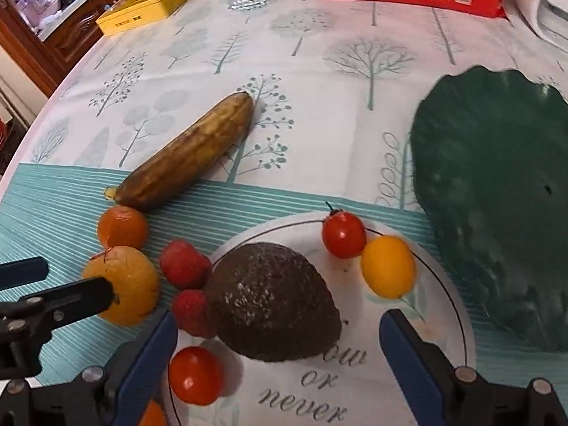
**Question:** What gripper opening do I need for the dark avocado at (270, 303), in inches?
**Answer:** 2.3 in.

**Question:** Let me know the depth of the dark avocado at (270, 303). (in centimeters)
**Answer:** 13.6 cm.

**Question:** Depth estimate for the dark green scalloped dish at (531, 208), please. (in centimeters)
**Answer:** 16.1 cm.

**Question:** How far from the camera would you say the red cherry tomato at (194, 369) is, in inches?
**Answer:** 6.0 in.

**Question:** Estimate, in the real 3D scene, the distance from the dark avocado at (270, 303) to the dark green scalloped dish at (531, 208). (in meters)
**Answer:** 0.197 m.

